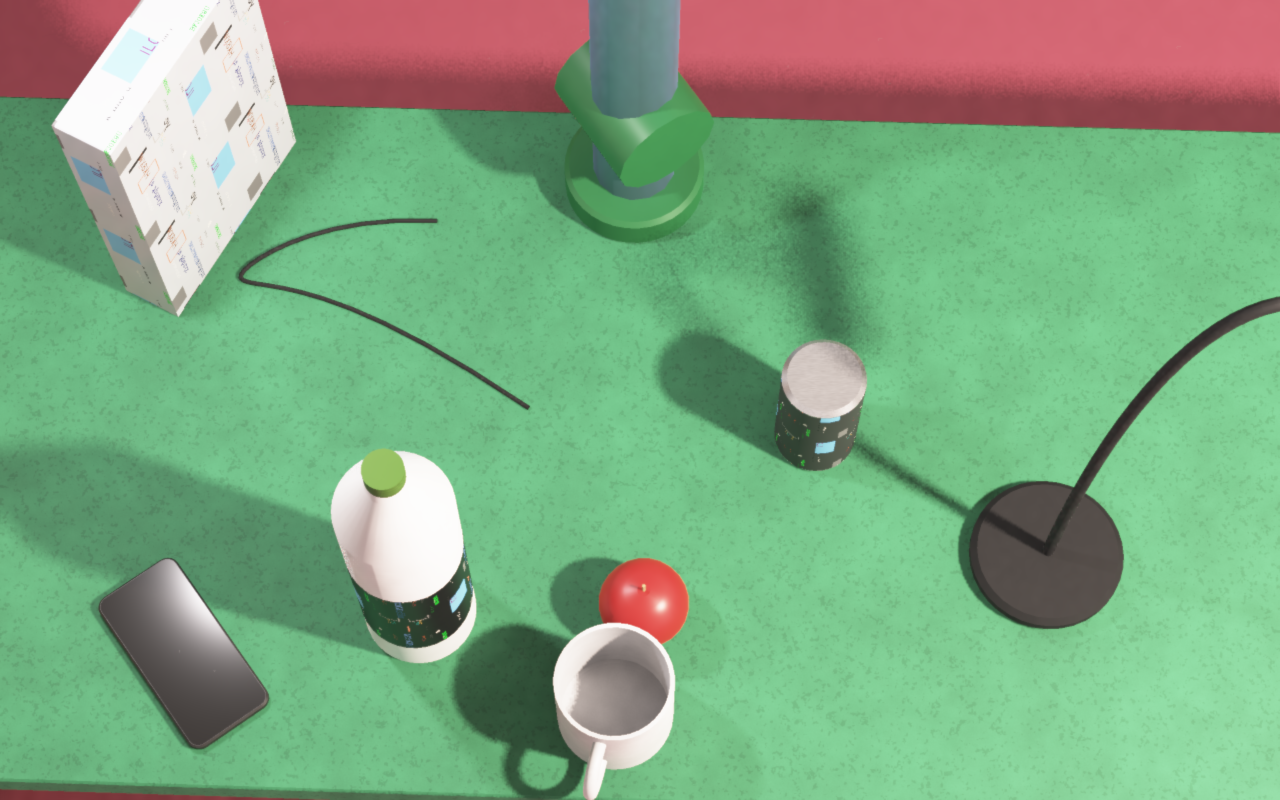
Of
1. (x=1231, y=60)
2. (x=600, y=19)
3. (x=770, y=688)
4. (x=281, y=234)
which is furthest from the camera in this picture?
(x=1231, y=60)

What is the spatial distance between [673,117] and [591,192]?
15.8 centimetres

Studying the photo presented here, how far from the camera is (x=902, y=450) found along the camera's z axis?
2004 millimetres

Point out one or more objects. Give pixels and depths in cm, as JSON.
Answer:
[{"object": "can", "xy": [819, 404], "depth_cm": 188.7}]

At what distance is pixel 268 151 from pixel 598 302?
0.305m

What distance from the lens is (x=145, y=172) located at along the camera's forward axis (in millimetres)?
1858

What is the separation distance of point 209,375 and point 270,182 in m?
0.183

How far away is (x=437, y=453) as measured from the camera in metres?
2.003

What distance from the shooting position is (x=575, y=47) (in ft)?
9.664

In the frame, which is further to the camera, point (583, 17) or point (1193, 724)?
point (583, 17)

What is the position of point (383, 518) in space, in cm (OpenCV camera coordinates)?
(-17.6, 8.1, 169.1)

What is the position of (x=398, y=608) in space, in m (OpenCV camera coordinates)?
(-0.177, 0.153, 1.806)

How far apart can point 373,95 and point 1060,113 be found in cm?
81.4

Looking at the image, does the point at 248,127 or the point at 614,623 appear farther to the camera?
the point at 248,127

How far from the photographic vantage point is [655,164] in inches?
77.50

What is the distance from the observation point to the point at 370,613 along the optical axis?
1.852 m

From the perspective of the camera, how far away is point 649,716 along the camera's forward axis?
1.914m

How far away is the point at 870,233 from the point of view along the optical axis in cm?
207.9
